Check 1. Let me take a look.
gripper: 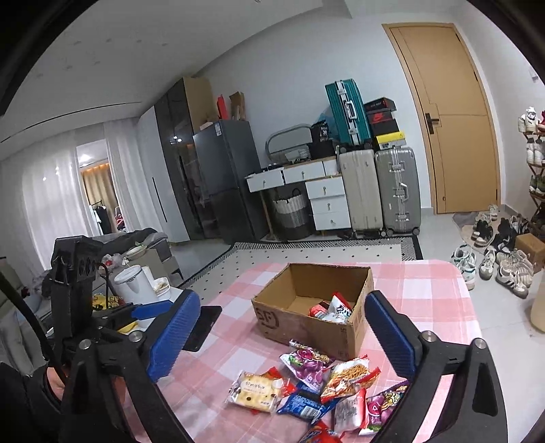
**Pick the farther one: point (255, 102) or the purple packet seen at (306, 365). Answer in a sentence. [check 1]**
That's point (255, 102).

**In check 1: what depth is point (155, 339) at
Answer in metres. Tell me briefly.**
Approximately 0.06 m.

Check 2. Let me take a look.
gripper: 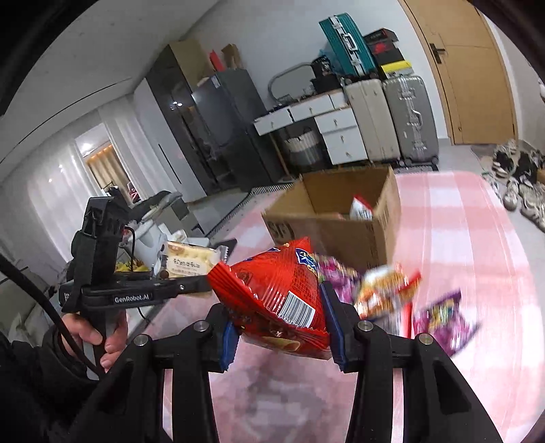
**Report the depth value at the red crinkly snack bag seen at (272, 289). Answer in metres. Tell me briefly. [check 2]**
Approximately 0.10 m.

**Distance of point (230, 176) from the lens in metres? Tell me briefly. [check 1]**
Estimated at 2.43 m.

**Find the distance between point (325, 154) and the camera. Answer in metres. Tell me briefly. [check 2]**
Close to 2.15 m.

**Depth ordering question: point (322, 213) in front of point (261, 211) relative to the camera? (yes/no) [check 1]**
Yes

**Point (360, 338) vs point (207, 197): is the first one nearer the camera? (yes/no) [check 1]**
Yes

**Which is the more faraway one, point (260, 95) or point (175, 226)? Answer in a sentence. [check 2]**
My answer is point (260, 95).

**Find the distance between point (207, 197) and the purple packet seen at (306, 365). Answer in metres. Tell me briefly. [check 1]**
Looks like 2.92 m.

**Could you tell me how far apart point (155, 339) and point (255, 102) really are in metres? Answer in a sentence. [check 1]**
My estimate is 3.02 m.

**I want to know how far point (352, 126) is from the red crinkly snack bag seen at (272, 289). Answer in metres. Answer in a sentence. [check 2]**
That's roughly 2.03 m.

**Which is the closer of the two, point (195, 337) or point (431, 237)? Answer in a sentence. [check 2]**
Point (195, 337) is nearer the lens.

